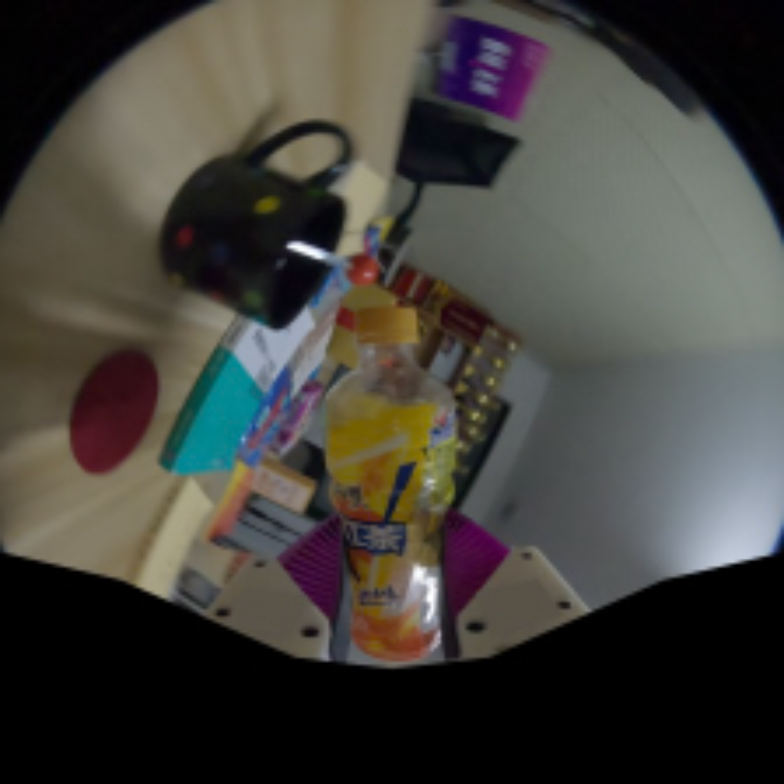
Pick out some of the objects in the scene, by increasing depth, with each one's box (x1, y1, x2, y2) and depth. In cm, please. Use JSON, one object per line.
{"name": "black mug", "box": [161, 119, 354, 329], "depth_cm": 10.8}
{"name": "red ball", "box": [346, 256, 382, 287], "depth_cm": 19.9}
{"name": "teal box", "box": [161, 346, 266, 476], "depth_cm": 26.9}

